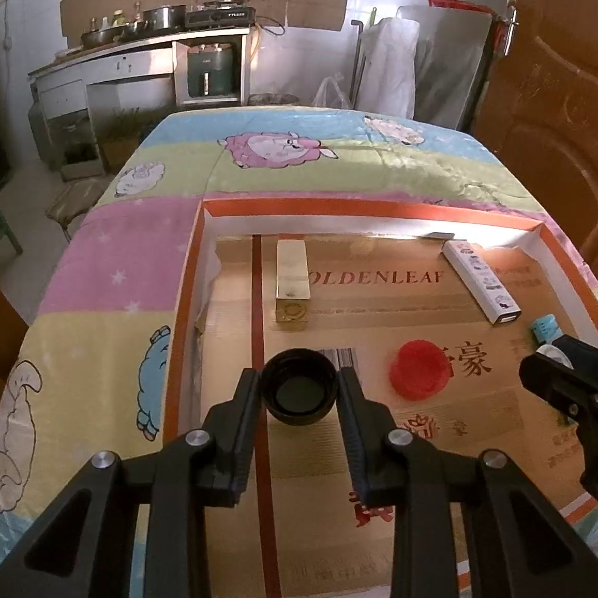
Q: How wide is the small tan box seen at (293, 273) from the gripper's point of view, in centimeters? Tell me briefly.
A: Around 1.7 cm across.
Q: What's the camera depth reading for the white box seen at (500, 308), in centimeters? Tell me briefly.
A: 17.7 cm from the camera.
